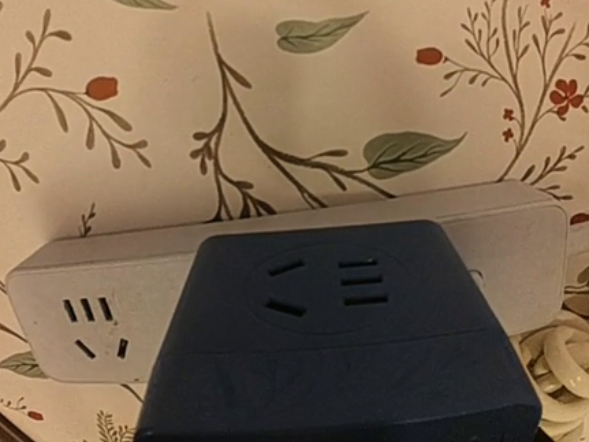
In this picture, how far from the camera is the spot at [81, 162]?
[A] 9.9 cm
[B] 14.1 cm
[B]
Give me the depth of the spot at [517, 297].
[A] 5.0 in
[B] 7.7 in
[A]
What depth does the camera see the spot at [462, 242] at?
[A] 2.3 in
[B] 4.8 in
[B]
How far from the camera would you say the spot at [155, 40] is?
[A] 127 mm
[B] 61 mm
[A]
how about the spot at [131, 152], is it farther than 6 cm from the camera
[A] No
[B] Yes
[B]
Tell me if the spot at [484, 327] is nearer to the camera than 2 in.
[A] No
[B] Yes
[A]
